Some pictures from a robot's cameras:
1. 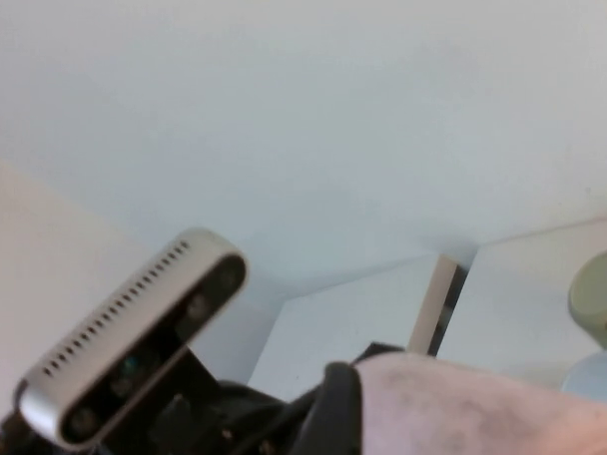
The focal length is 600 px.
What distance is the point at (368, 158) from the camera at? I'd say 0.75 m.
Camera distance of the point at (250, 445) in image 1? That's 0.20 m.
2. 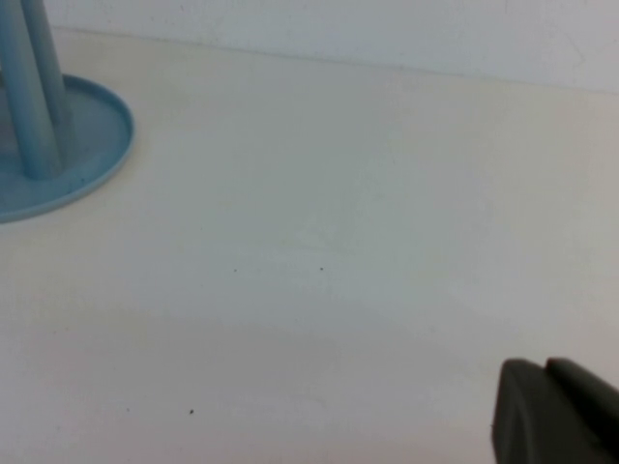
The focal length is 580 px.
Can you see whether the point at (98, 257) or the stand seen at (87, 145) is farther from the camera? The stand seen at (87, 145) lies farther out.
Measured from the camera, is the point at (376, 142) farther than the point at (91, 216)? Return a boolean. true
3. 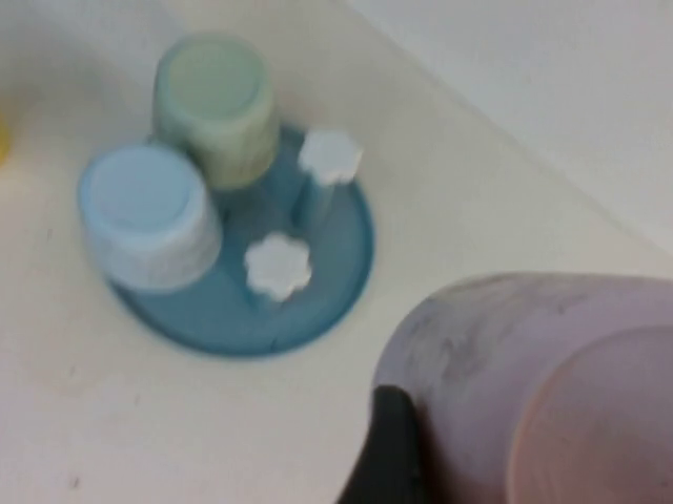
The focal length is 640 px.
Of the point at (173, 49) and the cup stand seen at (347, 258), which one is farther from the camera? The cup stand seen at (347, 258), it's more distant.
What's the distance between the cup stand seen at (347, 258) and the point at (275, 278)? Approximately 0.11 m.
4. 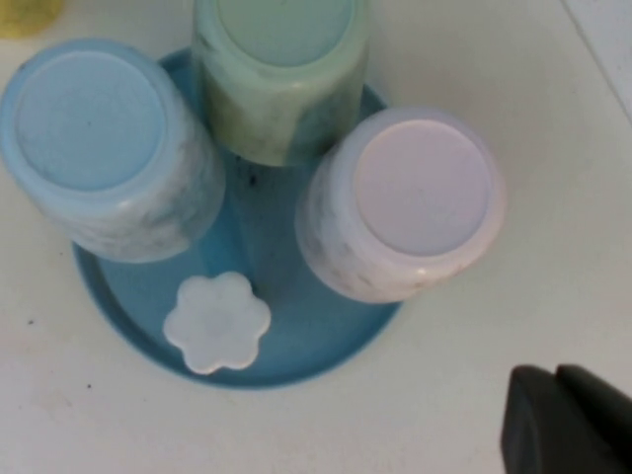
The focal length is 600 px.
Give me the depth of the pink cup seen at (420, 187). 0.20 m or so.
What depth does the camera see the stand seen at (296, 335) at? 0.34 m, roughly.
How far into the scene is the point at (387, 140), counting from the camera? It's about 0.20 m away.
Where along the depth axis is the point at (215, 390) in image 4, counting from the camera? Around 0.33 m.
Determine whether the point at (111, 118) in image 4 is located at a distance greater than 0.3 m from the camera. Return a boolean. false
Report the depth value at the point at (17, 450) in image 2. About 0.26 m.
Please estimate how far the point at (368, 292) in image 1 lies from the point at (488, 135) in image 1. My estimate is 0.50 m.
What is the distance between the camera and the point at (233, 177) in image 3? 0.36 m from the camera.
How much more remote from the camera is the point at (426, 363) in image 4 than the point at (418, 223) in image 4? The point at (426, 363) in image 4 is 0.15 m farther back.
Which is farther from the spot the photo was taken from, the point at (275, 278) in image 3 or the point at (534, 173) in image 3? The point at (534, 173) in image 3 lies farther out.
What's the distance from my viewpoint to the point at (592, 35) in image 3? 0.39 m or so.
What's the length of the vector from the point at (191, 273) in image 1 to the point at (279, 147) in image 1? Just about 0.61 m.
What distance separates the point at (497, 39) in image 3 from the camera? The depth is 0.44 m.
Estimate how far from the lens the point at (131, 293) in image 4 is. Somewhere near 0.33 m.
